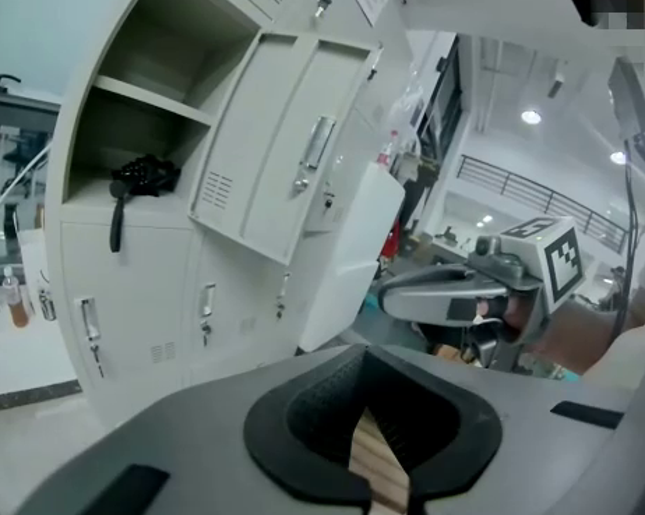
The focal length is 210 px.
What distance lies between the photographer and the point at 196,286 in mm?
510

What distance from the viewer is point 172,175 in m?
0.474

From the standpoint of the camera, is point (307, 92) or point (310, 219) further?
point (310, 219)

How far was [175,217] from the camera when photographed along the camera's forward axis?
39.8 cm

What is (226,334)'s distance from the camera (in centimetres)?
66.3

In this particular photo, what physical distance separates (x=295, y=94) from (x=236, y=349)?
791mm

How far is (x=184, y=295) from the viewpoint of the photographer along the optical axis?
1.615 ft

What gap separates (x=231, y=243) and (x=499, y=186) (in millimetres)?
5689

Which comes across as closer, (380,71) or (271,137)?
(271,137)

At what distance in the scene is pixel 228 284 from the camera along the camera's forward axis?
1.929ft

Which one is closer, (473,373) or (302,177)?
(473,373)

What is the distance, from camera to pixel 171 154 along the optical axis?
0.557m

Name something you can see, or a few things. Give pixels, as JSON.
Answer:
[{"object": "umbrella", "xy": [141, 180]}]

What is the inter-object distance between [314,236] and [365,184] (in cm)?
32.8

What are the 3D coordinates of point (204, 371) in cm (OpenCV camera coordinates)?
(-40.5, 38.4, 64.2)

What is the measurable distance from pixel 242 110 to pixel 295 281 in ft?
2.027

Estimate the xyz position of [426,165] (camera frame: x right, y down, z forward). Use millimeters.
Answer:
(911, -826, 1622)

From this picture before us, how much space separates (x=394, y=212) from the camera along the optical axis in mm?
1233
